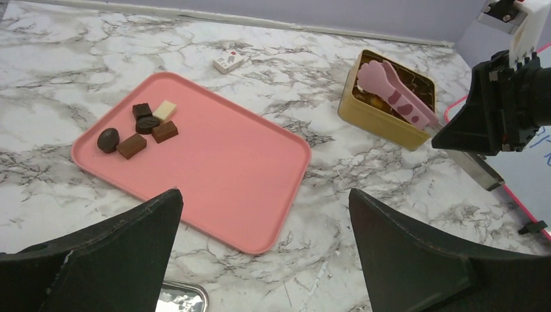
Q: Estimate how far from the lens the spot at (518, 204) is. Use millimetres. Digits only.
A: 539
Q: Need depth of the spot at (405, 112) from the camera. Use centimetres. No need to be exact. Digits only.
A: 40
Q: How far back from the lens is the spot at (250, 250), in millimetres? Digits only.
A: 377
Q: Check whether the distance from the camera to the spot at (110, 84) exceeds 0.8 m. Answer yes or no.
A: no
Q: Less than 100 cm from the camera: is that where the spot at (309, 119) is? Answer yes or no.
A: yes
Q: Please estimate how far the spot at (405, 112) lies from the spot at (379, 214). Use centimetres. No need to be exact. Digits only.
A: 33
